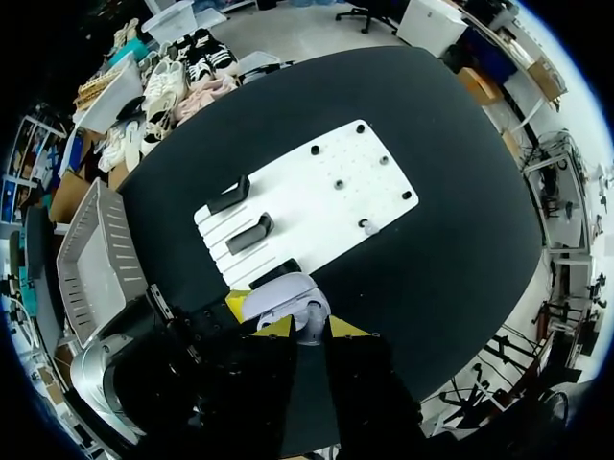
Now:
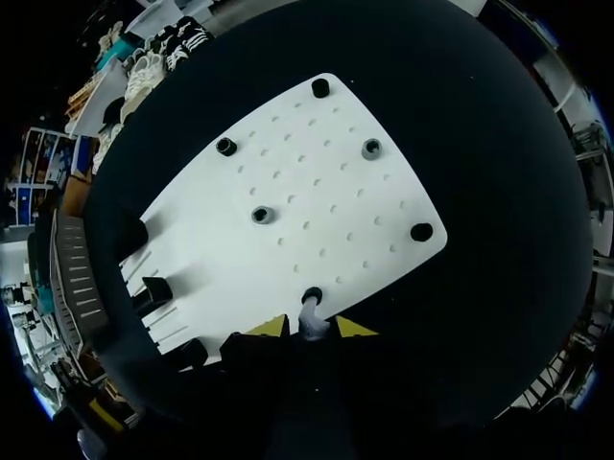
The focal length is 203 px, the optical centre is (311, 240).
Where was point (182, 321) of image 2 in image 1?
[272, 254]
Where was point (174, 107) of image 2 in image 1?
[257, 117]
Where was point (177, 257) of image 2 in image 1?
[275, 208]
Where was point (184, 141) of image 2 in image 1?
[274, 141]
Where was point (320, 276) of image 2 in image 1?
[365, 214]
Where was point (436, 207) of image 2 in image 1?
[411, 186]
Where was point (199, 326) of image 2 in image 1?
[290, 252]
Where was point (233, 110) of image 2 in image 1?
[309, 130]
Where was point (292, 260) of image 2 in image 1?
[351, 206]
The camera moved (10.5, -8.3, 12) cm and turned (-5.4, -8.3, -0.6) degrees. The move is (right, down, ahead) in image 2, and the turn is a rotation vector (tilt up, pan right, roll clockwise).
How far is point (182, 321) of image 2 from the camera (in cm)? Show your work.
In image 1: (272, 254)
Lens distortion: too large to triangulate
Depth by eye: about 14.9 cm
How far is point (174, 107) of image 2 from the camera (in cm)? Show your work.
In image 1: (257, 117)
Lens distortion: too large to triangulate
Depth by eye: about 14.8 cm
